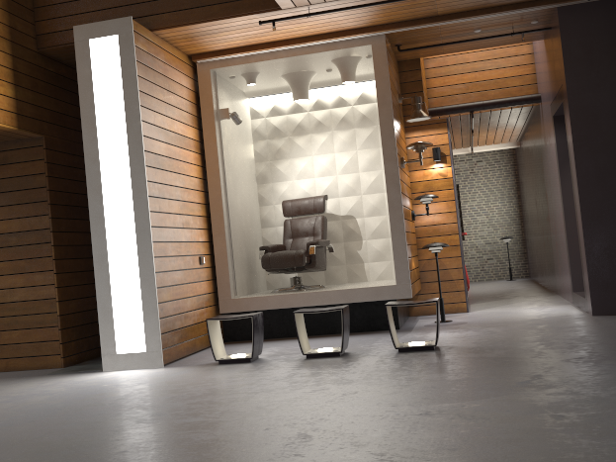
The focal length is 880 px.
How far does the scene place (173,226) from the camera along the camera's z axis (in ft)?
26.7

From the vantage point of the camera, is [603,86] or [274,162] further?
[274,162]

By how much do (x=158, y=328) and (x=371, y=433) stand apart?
3812 mm

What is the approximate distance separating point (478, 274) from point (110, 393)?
1295 centimetres

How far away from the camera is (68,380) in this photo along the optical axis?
716 centimetres

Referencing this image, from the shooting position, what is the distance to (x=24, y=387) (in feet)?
22.8

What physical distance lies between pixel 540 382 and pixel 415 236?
5514mm

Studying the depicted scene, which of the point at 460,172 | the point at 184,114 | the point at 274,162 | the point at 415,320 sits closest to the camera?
the point at 184,114

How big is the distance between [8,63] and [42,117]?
0.70 metres

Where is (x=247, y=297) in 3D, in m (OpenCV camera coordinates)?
(-0.64, 0.70, 9.22)

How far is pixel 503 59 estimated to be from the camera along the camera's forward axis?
1180 cm

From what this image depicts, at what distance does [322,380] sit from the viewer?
589cm

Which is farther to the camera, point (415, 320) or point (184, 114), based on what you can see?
point (415, 320)

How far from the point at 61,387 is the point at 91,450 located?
2.71 metres

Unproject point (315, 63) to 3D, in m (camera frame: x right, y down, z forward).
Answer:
(0.08, -1.83, 9.58)

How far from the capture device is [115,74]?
25.0ft

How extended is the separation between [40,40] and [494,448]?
637 cm

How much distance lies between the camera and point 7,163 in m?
8.33

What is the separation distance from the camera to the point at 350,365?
258 inches

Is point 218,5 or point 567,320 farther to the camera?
point 567,320

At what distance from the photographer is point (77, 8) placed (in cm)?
821

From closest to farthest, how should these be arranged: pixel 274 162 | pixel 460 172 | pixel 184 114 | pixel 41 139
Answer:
pixel 41 139 → pixel 184 114 → pixel 274 162 → pixel 460 172

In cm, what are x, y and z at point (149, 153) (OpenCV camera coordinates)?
(-141, -69, 770)
